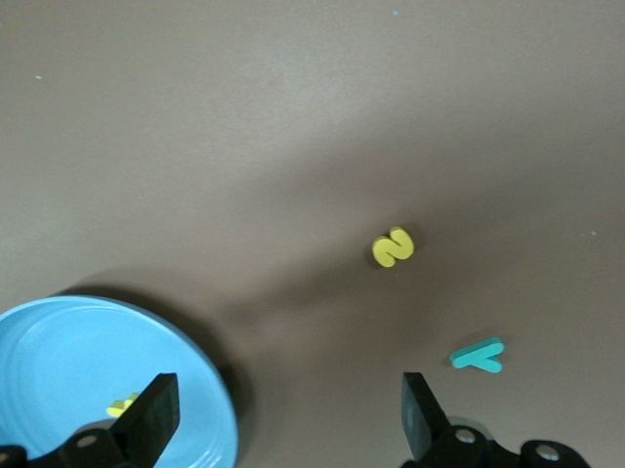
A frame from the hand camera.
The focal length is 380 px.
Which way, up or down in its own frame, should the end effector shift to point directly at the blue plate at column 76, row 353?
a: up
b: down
b
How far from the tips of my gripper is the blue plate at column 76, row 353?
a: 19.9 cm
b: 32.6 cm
a
